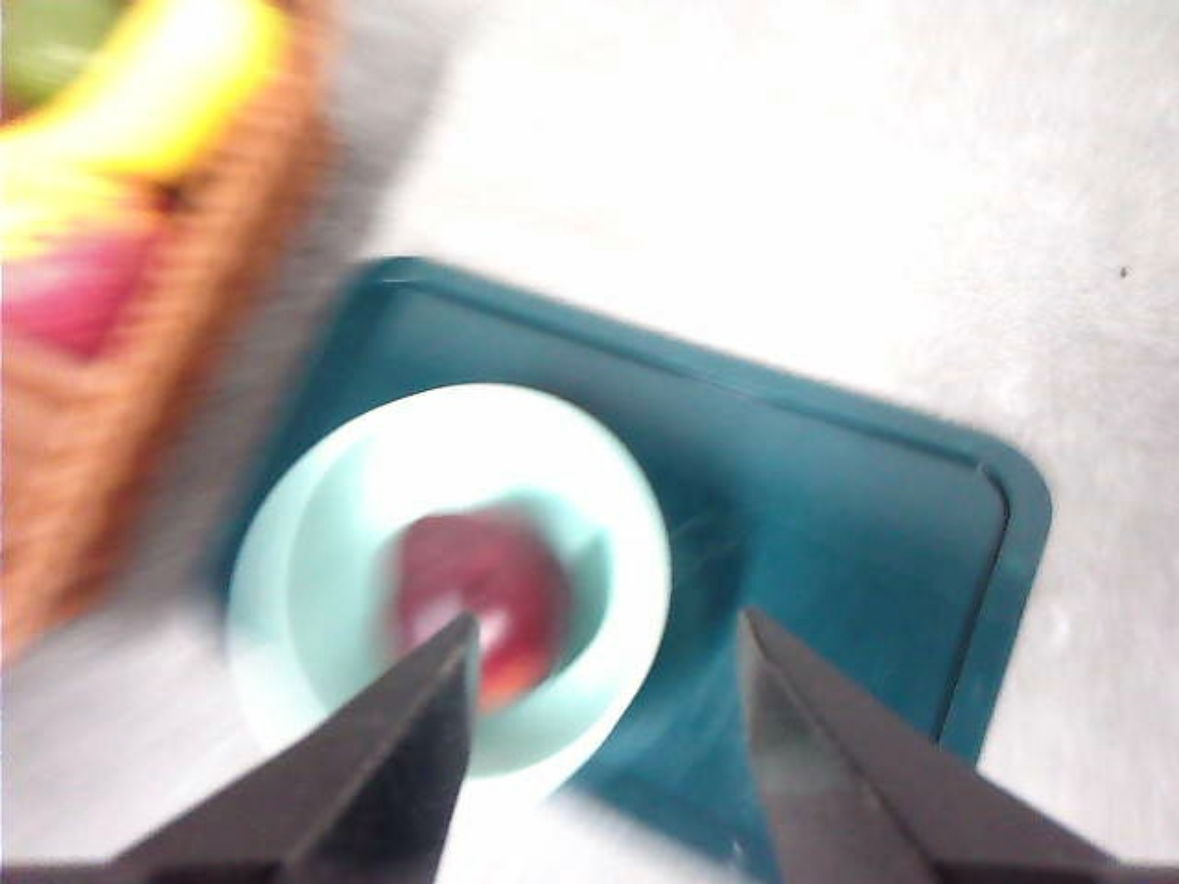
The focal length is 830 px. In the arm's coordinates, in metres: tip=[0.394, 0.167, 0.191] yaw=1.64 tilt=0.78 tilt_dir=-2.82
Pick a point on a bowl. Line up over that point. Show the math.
Bowl: pixel (468, 446)
Going straight down, the gripper lands at: (720, 712)
Offset right in the picture ≈ -0.077 m
Offset up in the picture ≈ 0.081 m
Picture right, in the arm's axes = (cos(yaw), sin(yaw)) = (cos(1.64), sin(1.64)) = (-0.069, 0.998)
Picture up, in the arm's axes = (-sin(yaw), cos(yaw)) = (-0.998, -0.069)
Move = offset right × picture right + offset up × picture up = -0.077 × (-0.069, 0.998) + 0.081 × (-0.998, -0.069) = (-0.076, -0.082) m
Goal = tip + move = (0.394, 0.167) + (-0.076, -0.082) = (0.318, 0.085) m
Length of the move = √((-0.076)² + (-0.082)²) = 0.112 m
Lined up before moving (within 0.02 m)? 0.112 ≥ 0.02, so no
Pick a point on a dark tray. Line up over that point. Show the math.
Dark tray: pixel (881, 525)
Going straight down, the gripper lands at: (720, 712)
Offset right in the picture ≈ 0.054 m
Offset up in the picture ≈ 0.057 m
Picture right, in the arm's axes = (cos(yaw), sin(yaw)) = (cos(1.64), sin(1.64)) = (-0.069, 0.998)
Picture up, in the arm's axes = (-sin(yaw), cos(yaw)) = (-0.998, -0.069)
Move = offset right × picture right + offset up × picture up = 0.054 × (-0.069, 0.998) + 0.057 × (-0.998, -0.069) = (-0.061, 0.050) m
Goal = tip + move = (0.394, 0.167) + (-0.061, 0.050) = (0.333, 0.217) m
Length of the move = √((-0.061)² + 0.050²) = 0.079 m
Lined up before moving (within 0.02 m)? 0.079 ≥ 0.02, so no
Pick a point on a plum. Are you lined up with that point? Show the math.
Plum: pixel (481, 562)
Going straight down, the gripper lands at: (720, 712)
Offset right in the picture ≈ -0.059 m
Offset up in the picture ≈ 0.036 m
Picture right, in the arm's axes = (cos(yaw), sin(yaw)) = (cos(1.64), sin(1.64)) = (-0.069, 0.998)
Picture up, in the arm's axes = (-sin(yaw), cos(yaw)) = (-0.998, -0.069)
Move = offset right × picture right + offset up × picture up = -0.059 × (-0.069, 0.998) + 0.036 × (-0.998, -0.069) = (-0.032, -0.061) m
Goal = tip + move = (0.394, 0.167) + (-0.032, -0.061) = (0.362, 0.106) m
Length of the move = √((-0.032)² + (-0.061)²) = 0.069 m
Lined up (within 0.02 m)? 0.069 ≥ 0.02, so no
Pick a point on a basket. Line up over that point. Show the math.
Basket: pixel (87, 424)
Going straight down, the gripper lands at: (720, 712)
Offset right in the picture ≈ -0.188 m
Offset up in the picture ≈ 0.082 m
Picture right, in the arm's axes = (cos(yaw), sin(yaw)) = (cos(1.64), sin(1.64)) = (-0.069, 0.998)
Picture up, in the arm's axes = (-sin(yaw), cos(yaw)) = (-0.998, -0.069)
Move = offset right × picture right + offset up × picture up = -0.188 × (-0.069, 0.998) + 0.082 × (-0.998, -0.069) = (-0.069, -0.193) m
Goal = tip + move = (0.394, 0.167) + (-0.069, -0.193) = (0.325, -0.026) m
Length of the move = √((-0.069)² + (-0.193)²) = 0.205 m
Lined up before moving (within 0.02 m)? 0.205 ≥ 0.02, so no
